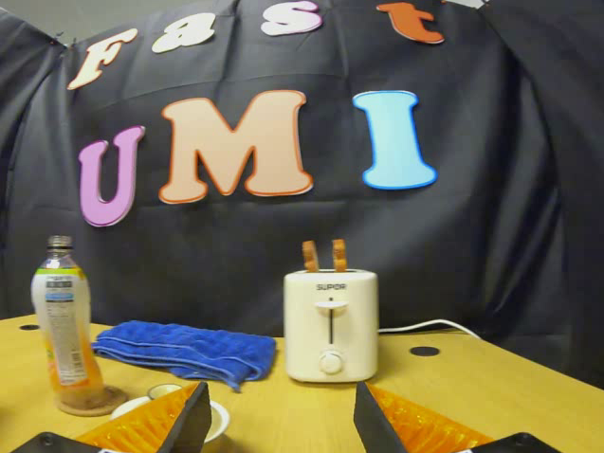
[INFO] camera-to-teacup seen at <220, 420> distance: 17.9 centimeters
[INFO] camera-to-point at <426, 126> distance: 68.5 centimeters
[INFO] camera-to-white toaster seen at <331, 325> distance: 36.9 centimeters
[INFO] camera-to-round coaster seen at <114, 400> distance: 25.3 centimeters
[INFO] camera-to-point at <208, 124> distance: 71.8 centimeters
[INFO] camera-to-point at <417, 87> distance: 70.6 centimeters
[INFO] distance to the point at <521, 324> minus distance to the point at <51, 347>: 35.7 centimeters
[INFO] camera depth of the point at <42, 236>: 72.4 centimeters
